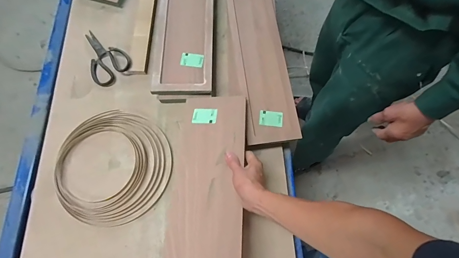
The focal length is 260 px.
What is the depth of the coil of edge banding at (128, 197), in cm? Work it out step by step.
Endpoints: (54, 167), (172, 167)
Real size ≈ 28.9 cm
Apparent size = 172 - 54 = 118 px
Distance = focal length × real size / apparent size = 260 × 28.9 / 118 = 63.7 cm
